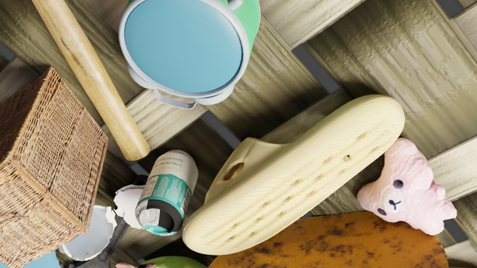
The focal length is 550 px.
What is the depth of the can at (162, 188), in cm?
63.4
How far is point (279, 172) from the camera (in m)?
0.55
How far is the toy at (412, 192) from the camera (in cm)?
57.6
